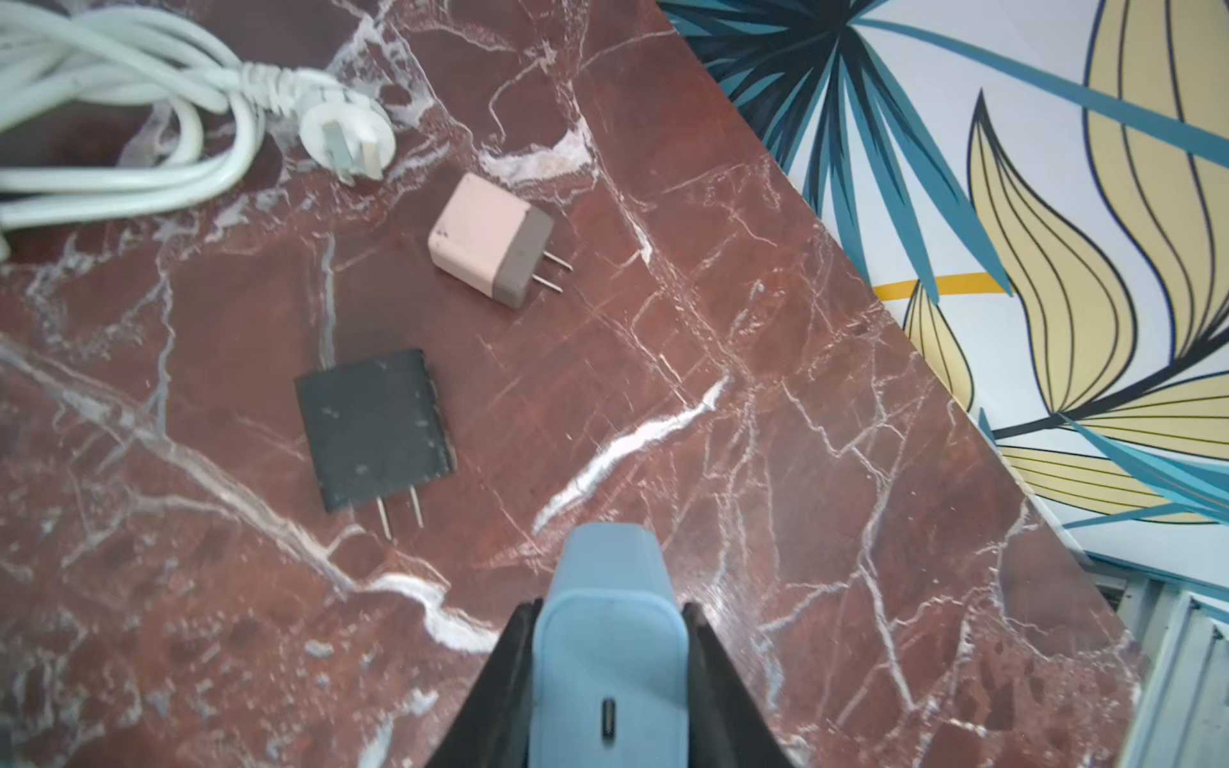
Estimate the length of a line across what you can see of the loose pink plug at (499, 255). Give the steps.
Actual size ≈ 4.4 cm
Edge pixels: (479, 290), (529, 204)
Size in the image = √((529 - 479)² + (290 - 204)²) = 99 px
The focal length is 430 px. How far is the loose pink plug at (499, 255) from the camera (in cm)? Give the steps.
Depth = focal length · actual size / size in the image = 430 · 4.4 / 99 = 19.1 cm
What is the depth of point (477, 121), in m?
0.23
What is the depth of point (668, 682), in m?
0.08
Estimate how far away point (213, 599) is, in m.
0.17
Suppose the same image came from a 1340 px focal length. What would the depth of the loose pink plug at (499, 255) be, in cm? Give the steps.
Depth = focal length · actual size / size in the image = 1340 · 4.4 / 99 = 59.6 cm
